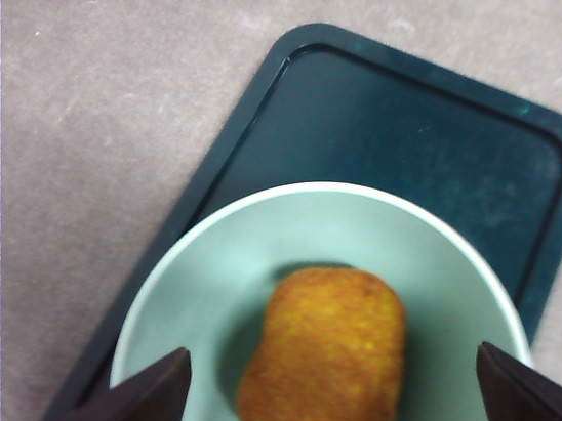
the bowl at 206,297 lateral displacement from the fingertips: Left 5 centimeters
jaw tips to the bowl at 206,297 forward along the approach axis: 5 centimeters
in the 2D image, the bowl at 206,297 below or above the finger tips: Above
